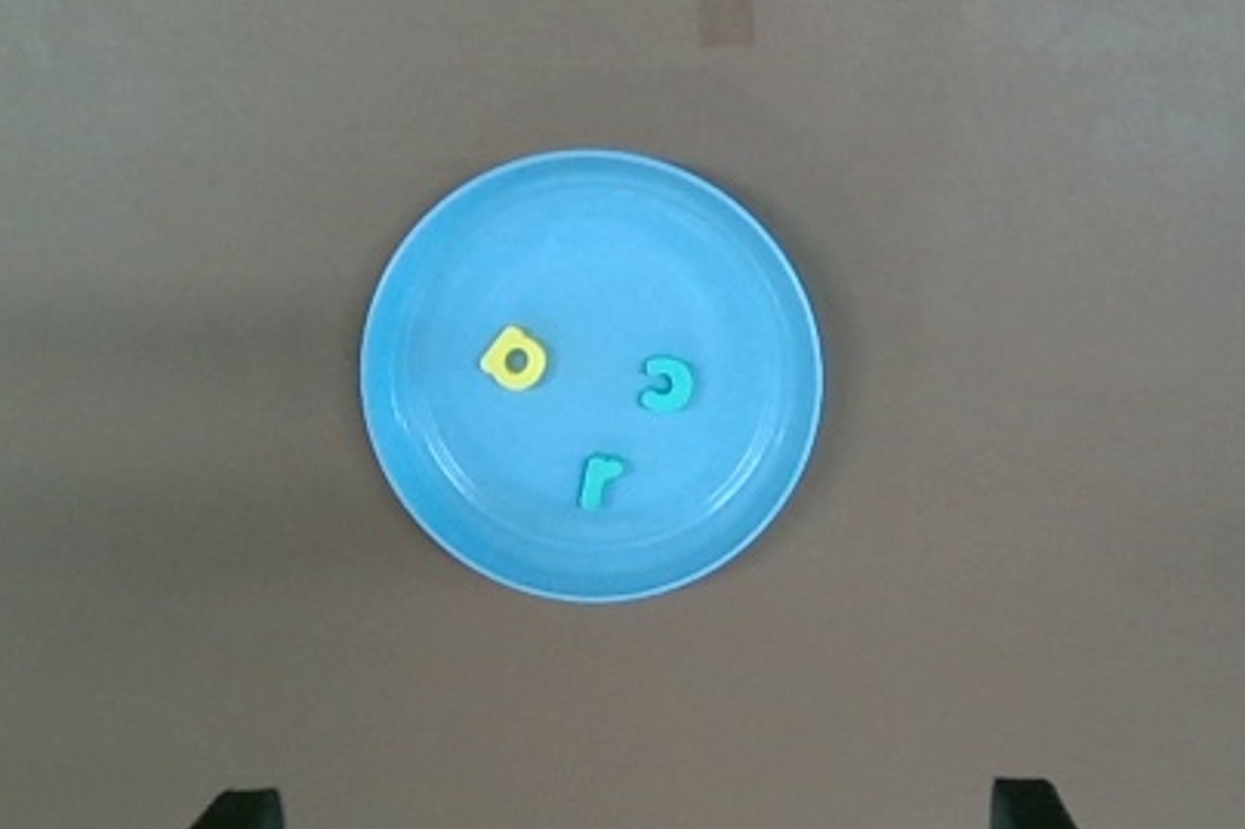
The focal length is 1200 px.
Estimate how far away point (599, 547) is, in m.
0.541
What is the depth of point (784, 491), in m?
0.524
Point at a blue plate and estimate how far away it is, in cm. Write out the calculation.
Position in the image: (593, 346)
Edges: (362, 375), (821, 375)
Span in the image = 821 - 362 = 459 px
Real span ≈ 19.8 cm
Depth = focal length * real span / span in the image = 1200 * 19.8 / 459 = 51.8 cm
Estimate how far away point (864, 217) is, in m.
0.529
